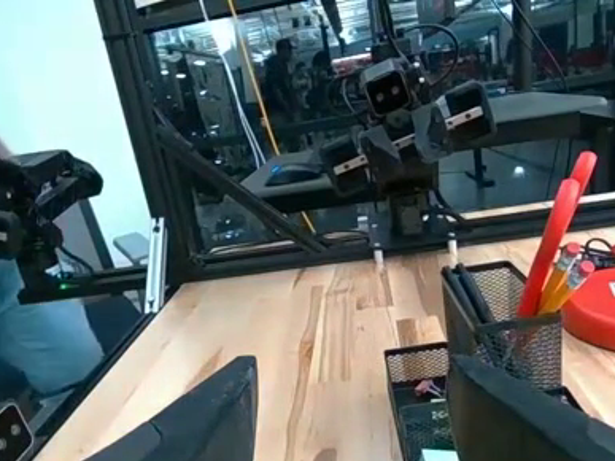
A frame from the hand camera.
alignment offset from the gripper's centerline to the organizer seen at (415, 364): 3.1 inches right; 6.3 inches down
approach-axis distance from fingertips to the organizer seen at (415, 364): 11.5 inches
